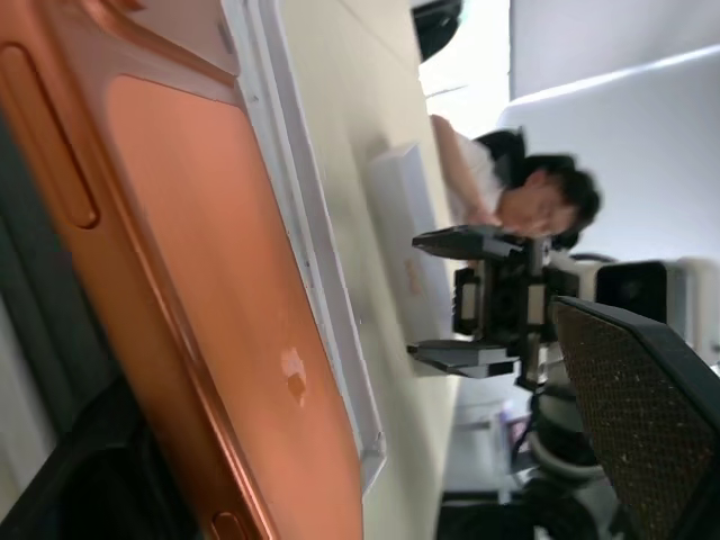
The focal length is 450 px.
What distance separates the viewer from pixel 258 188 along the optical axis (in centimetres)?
11.2

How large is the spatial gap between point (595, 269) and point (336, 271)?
4.99 inches

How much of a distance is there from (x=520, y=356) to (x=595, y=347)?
0.150 metres

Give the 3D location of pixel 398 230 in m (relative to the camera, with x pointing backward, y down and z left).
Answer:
(-0.346, -0.033, -0.029)

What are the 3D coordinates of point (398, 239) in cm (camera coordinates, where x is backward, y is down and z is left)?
(-34.8, -2.6, -2.9)

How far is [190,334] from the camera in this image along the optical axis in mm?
59

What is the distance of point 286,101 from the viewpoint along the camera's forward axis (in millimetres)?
200

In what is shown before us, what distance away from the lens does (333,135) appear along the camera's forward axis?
0.918 ft

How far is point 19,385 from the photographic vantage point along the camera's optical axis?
0.073 m

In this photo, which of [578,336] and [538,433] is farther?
[538,433]

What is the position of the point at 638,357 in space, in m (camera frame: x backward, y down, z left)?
(-0.068, 0.013, -0.043)

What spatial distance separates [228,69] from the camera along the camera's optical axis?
10.9 cm

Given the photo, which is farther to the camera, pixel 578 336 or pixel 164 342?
pixel 578 336

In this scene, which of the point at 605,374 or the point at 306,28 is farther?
the point at 306,28

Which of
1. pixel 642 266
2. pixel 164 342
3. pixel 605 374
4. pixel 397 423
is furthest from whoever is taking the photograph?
pixel 397 423

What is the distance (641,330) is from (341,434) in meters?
0.087

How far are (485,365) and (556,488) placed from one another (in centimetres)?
23.1

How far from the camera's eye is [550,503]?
1.196ft

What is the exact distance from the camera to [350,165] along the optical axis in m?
0.302

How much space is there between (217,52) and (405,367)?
0.925 feet

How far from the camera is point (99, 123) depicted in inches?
2.08

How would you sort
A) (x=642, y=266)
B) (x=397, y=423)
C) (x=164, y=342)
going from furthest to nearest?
(x=397, y=423) > (x=642, y=266) > (x=164, y=342)

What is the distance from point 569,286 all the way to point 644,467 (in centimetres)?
16.5
